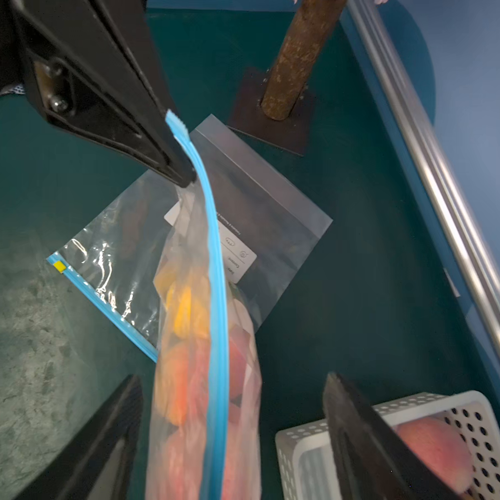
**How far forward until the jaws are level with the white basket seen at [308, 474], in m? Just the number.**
0.13

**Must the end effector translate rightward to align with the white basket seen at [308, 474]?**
yes

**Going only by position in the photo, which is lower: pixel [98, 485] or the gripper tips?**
pixel [98, 485]

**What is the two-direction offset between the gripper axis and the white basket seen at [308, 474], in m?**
0.10 right, then 0.32 down

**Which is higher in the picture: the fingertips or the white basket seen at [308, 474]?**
the fingertips

